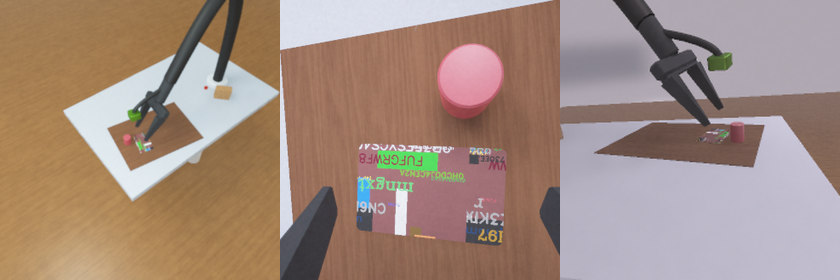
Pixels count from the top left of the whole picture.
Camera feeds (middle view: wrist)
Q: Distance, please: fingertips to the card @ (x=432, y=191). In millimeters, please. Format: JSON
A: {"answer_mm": 46}
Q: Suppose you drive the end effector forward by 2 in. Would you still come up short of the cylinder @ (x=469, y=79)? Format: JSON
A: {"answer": false}
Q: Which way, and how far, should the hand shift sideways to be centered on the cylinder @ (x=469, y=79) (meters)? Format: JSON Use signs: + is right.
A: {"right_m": 0.013}
